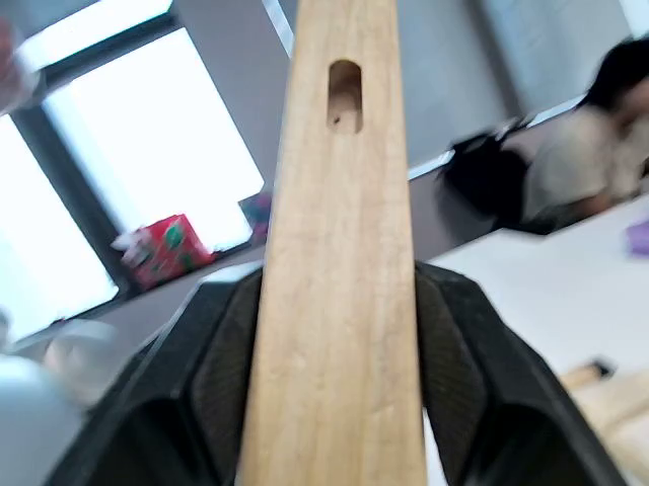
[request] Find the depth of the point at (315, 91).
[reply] ~3.7in
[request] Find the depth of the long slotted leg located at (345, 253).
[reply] ~3.1in
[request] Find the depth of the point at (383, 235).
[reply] ~3.2in
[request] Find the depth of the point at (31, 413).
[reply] ~6.9in
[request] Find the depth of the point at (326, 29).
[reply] ~3.8in
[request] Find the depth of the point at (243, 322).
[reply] ~2.8in
